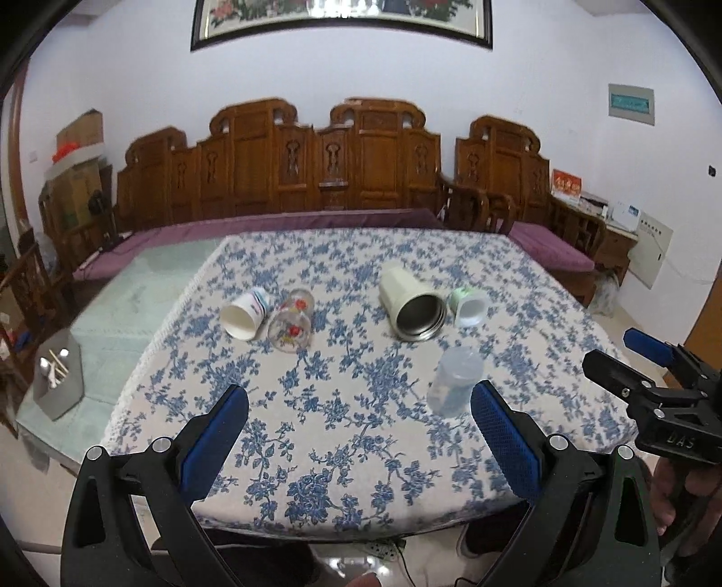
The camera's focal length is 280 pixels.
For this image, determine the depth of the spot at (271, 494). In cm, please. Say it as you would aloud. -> Twenty-four centimetres
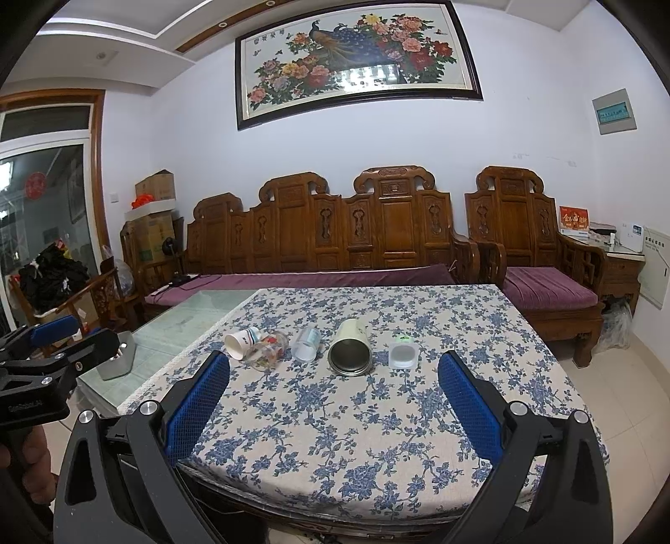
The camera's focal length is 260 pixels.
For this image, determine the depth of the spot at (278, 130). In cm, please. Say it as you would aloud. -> One hundred sixty-two centimetres
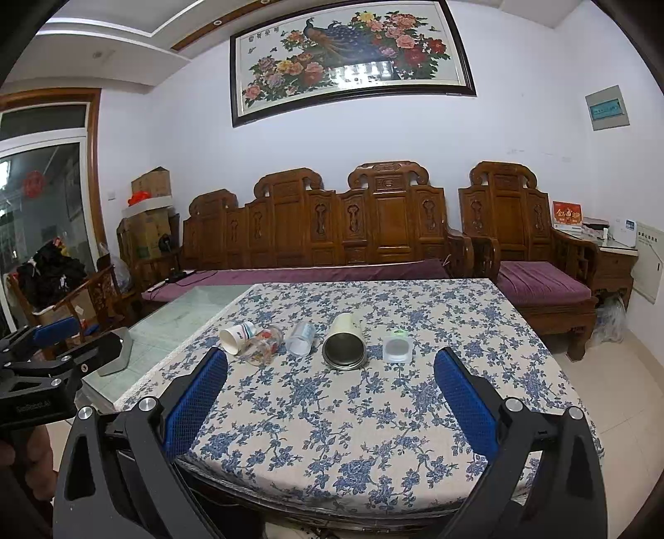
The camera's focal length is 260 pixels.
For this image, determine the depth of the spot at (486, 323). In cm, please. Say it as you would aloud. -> Fifty-nine centimetres
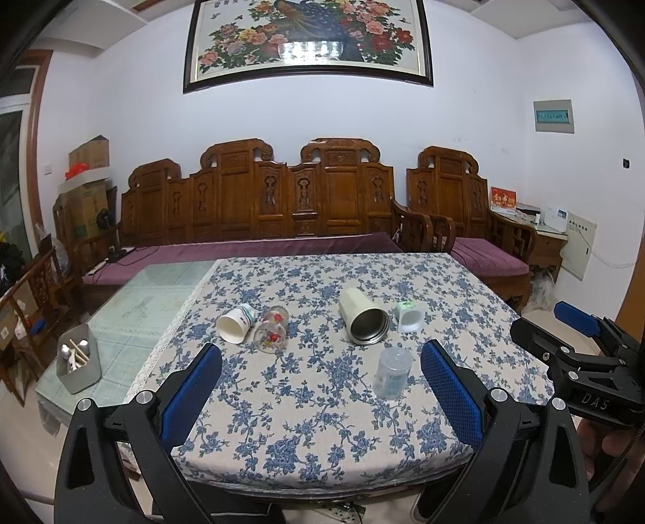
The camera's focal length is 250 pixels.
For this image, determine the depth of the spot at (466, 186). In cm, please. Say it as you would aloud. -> One hundred fifty-three centimetres
